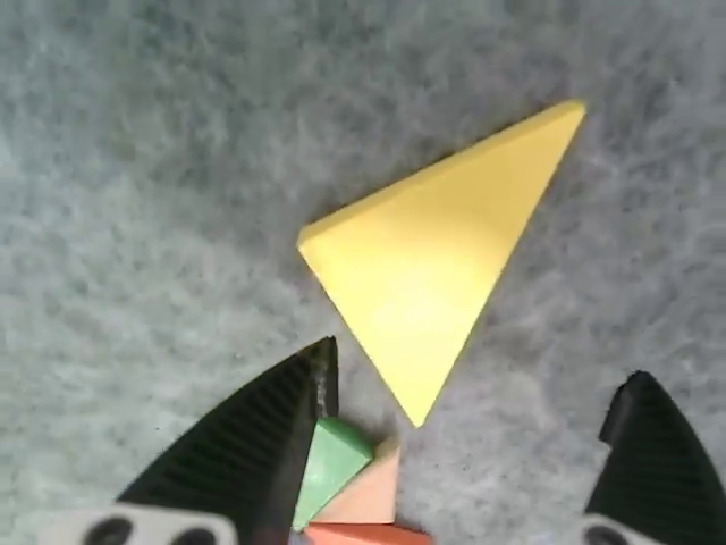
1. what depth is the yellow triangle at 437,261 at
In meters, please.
0.123 meters
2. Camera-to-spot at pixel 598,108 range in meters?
0.115 meters
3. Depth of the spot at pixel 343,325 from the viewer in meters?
0.142 meters
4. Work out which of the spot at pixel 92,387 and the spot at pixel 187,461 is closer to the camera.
The spot at pixel 187,461
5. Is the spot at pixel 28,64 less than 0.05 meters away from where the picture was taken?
No
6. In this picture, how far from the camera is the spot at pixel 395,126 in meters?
0.117 meters
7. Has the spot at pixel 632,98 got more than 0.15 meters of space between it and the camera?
No
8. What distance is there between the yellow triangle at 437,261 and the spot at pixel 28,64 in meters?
0.101 meters
